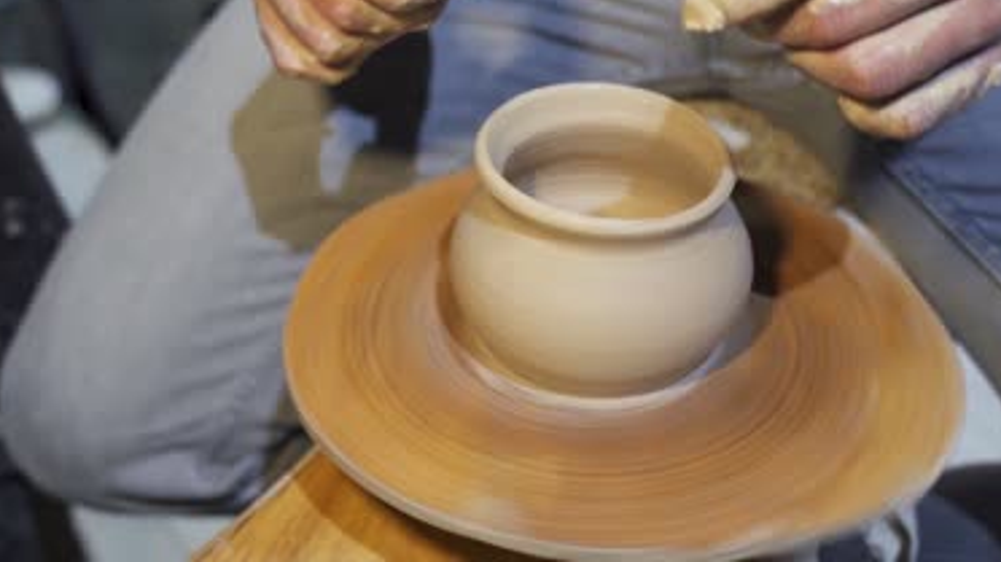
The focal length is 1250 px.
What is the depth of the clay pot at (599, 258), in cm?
76.2
